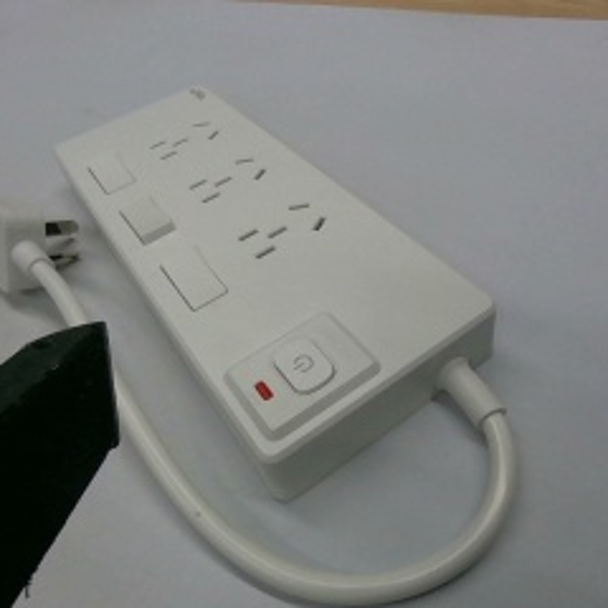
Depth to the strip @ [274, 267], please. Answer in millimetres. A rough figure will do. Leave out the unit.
192

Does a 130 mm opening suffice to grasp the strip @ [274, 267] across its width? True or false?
True

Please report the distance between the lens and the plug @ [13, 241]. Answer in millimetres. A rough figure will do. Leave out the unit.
214

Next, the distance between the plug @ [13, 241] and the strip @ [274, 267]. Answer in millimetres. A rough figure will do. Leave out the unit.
107

